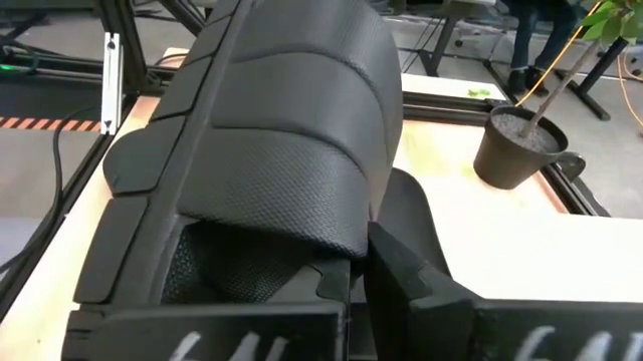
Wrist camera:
Question: Which of the potted plant near <518, 149> and the surface at <472, 149> is the camera farther from?
Answer: surface at <472, 149>

Question: Which of the surface at <469, 41> and the surface at <564, 252> is the camera farther from?
Answer: surface at <469, 41>

Question: Which of the surface at <465, 191> and the ribbed strap near <291, 91> is the camera farther from?
Answer: surface at <465, 191>

Question: Which of the surface at <404, 146> and the surface at <164, 301> is the camera farther from?
Answer: surface at <404, 146>

